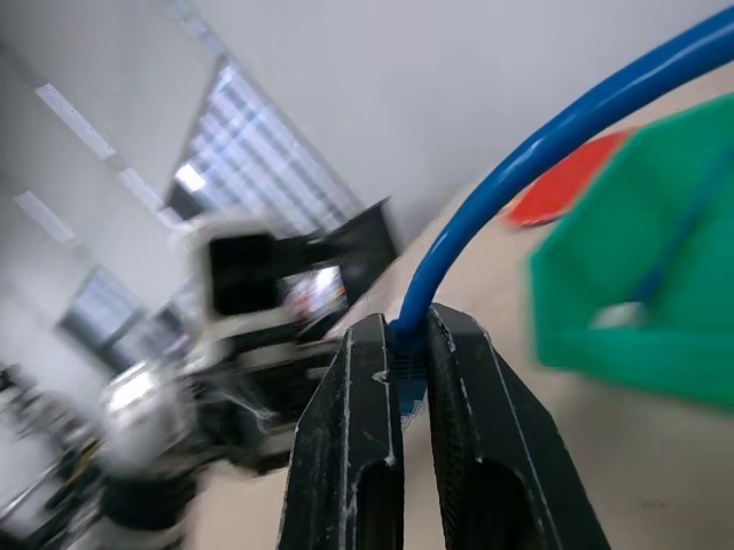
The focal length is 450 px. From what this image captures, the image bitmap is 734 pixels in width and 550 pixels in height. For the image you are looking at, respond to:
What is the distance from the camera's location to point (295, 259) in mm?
209

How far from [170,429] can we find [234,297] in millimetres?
106

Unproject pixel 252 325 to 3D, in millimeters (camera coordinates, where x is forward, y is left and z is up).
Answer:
(212, 50, -24)

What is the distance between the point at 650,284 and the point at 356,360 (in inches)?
10.84

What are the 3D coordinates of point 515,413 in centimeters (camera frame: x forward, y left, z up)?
(6.3, -2.2, -1.9)

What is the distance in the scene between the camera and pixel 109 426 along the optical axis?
29.0 centimetres

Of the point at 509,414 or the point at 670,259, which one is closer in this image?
the point at 509,414

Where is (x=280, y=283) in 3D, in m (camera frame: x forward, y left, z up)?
(0.216, 0.038, -0.004)

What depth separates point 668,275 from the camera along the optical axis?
0.914 feet

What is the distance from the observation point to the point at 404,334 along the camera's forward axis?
89mm

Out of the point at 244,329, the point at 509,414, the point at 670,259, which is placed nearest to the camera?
the point at 509,414

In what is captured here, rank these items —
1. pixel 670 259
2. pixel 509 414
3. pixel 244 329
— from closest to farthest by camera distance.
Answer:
1. pixel 509 414
2. pixel 244 329
3. pixel 670 259

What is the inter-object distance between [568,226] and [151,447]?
28.1 cm

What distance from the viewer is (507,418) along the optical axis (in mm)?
62

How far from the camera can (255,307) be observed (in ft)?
0.70

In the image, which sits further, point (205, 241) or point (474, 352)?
point (205, 241)

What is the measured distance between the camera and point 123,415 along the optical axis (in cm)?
26.7

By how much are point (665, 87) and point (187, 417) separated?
263 mm

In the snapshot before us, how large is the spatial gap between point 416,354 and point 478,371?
2.3 centimetres

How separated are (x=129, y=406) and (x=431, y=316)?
24.6 cm

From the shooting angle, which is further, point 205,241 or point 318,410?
point 205,241

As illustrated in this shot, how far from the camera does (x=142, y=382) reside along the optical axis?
0.27 meters

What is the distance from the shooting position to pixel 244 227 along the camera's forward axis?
203mm
